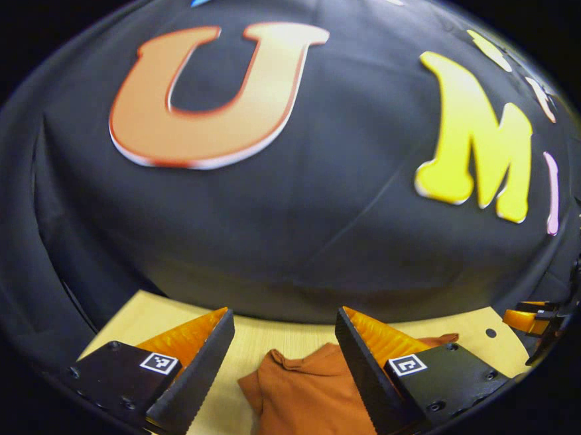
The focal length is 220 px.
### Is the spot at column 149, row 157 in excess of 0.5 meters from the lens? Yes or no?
no

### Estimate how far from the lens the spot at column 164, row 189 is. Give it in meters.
0.25

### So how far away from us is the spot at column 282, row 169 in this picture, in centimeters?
24

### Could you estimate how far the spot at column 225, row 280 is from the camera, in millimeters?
300

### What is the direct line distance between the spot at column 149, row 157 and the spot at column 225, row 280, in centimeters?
23

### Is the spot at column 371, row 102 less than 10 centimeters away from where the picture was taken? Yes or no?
no

